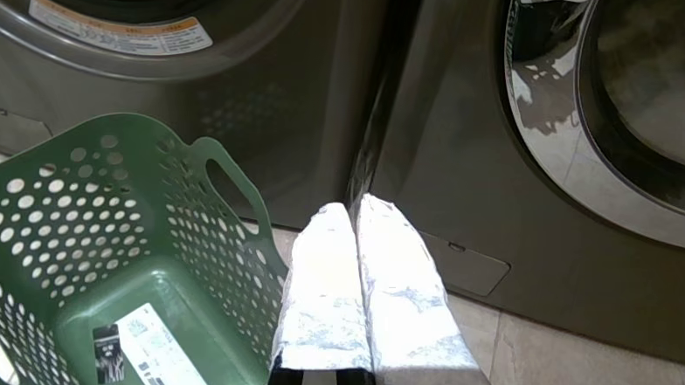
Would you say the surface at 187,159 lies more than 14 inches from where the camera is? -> Yes
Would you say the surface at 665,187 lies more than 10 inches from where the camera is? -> Yes
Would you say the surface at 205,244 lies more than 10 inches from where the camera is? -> Yes
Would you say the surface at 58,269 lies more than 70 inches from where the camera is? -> No
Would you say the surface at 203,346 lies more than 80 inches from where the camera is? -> No
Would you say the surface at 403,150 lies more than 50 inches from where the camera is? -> No
